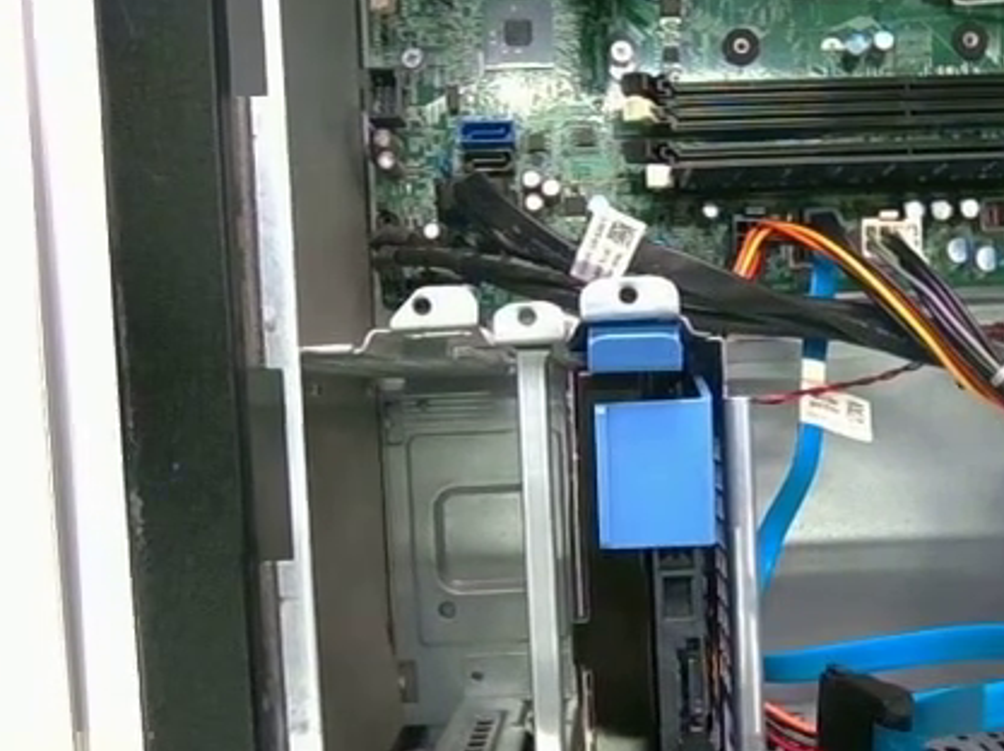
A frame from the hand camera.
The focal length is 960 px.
### For horizontal centring in the photo, must the blue plastic block seen at (653, 441) travel left or right?
left

### Is the blue plastic block seen at (653, 441) less than 2 inches wide?
yes

